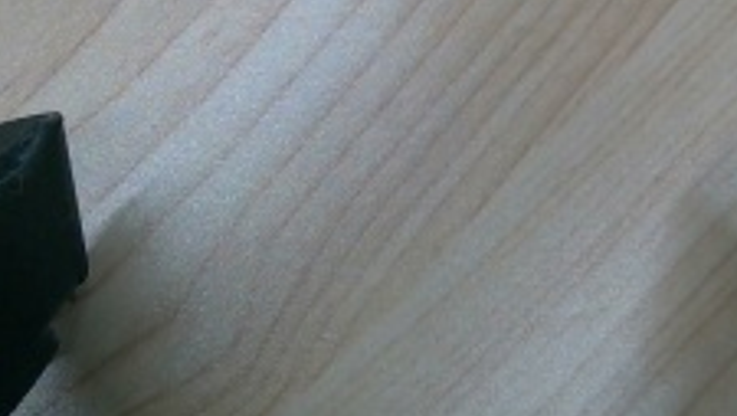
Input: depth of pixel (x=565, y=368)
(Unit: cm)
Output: Approximately 9.1 cm.
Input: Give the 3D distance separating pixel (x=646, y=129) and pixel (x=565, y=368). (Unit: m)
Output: Approximately 0.037 m.
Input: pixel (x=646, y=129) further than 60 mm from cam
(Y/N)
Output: Y.
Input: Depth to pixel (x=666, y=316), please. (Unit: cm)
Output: Approximately 9.3 cm.
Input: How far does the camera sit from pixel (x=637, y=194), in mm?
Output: Approximately 99 mm.
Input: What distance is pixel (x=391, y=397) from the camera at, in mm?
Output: Approximately 90 mm.
